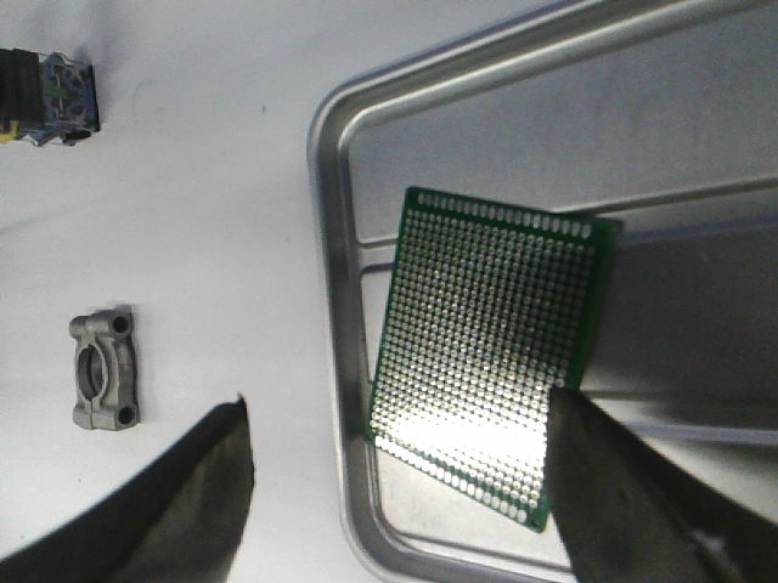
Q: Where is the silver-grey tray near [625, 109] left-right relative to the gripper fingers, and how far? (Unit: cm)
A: Maybe 5.1 cm to the right.
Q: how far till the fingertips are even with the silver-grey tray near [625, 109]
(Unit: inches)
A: Around 1.7 in forward.
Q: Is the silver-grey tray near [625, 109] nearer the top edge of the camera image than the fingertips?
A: Yes.
